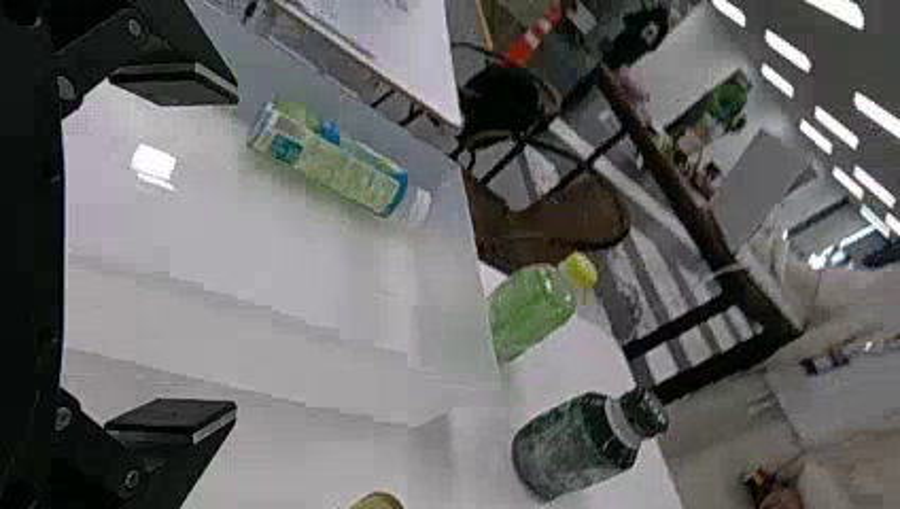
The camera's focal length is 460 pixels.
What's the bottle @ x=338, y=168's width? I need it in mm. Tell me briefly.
Roughly 52 millimetres.
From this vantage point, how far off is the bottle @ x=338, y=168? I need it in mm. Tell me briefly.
Estimated at 419 millimetres.
